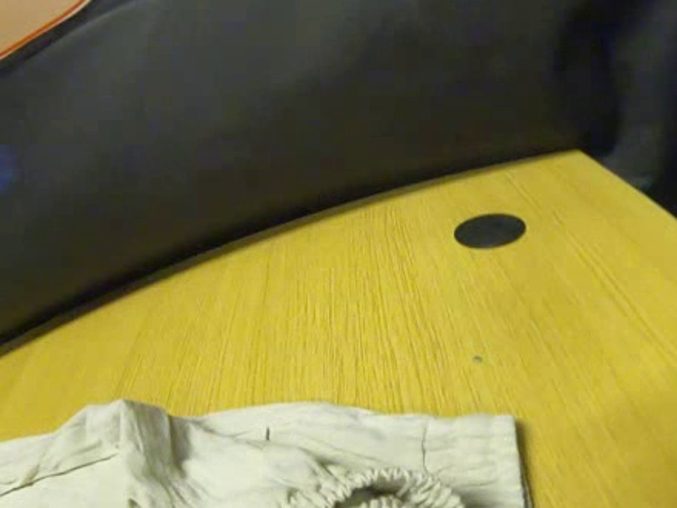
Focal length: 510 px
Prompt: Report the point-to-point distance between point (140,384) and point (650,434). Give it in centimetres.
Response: 34.7 cm

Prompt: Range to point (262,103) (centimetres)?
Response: 44.0 cm

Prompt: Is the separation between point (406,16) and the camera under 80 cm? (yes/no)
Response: yes

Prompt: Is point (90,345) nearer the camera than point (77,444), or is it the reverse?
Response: point (77,444)

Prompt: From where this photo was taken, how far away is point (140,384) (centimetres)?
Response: 35.5 cm

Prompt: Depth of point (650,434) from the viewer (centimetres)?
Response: 17.3 cm

